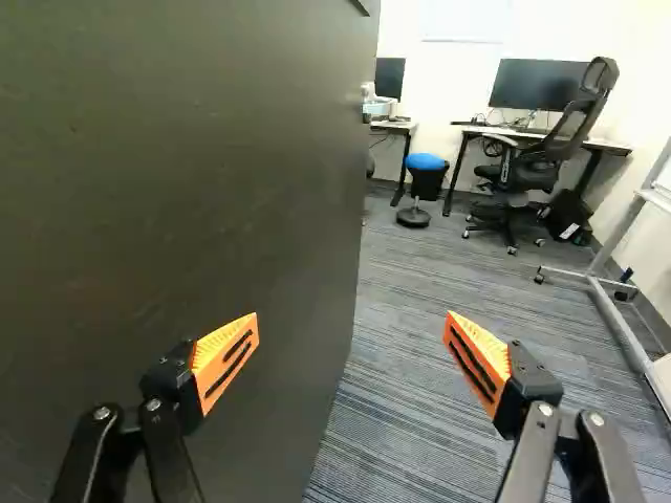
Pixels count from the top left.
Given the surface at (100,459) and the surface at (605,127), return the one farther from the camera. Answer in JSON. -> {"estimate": "surface at (605,127)"}
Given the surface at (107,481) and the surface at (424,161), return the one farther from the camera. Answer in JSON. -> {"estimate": "surface at (424,161)"}
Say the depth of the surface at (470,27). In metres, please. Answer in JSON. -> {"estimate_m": 2.2}
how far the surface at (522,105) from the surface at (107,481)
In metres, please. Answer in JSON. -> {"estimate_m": 3.0}
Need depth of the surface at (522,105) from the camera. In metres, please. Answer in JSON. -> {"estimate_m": 2.1}
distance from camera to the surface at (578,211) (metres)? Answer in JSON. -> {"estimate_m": 2.2}
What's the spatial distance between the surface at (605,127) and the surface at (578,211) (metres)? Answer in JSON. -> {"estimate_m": 0.8}
